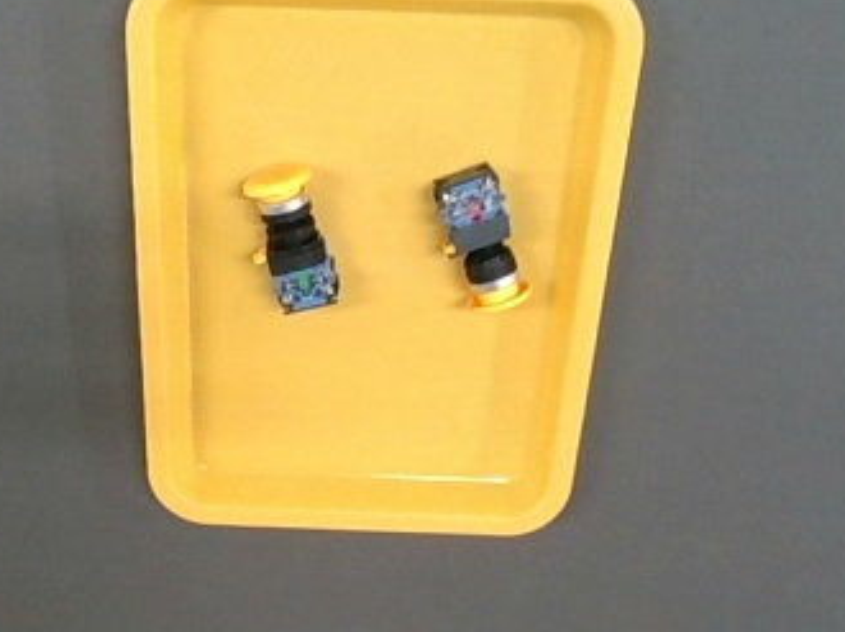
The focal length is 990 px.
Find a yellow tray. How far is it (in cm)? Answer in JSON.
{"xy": [395, 408], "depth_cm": 62.8}
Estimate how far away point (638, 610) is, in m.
0.690
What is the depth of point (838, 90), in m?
0.534
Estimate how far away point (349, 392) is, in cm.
62.5
